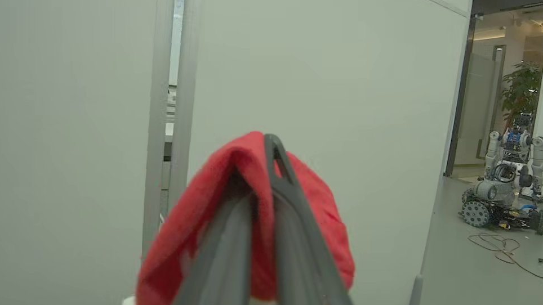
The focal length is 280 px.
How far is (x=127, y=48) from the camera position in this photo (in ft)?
1.566

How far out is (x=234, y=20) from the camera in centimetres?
56.9

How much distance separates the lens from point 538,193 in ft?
8.385

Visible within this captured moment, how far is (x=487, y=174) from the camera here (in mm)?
2710

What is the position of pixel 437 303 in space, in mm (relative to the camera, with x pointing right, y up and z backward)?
(797, -727, -1416)

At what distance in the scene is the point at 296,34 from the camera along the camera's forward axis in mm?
654

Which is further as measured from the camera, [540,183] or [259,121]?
[540,183]

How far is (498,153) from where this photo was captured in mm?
2677

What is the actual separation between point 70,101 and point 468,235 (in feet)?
8.980

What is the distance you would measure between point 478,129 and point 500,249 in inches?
112.55

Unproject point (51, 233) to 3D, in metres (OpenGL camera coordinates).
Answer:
(-0.408, -0.152, -0.484)

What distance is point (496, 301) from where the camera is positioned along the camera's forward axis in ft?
4.817

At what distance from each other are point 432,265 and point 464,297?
0.296 meters

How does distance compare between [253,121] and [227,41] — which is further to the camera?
[253,121]

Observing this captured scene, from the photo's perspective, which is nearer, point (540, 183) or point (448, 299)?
point (448, 299)

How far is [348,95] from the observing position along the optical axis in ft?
2.551

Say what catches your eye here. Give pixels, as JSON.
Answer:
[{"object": "red garment", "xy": [205, 216]}]

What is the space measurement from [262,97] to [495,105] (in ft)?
16.070
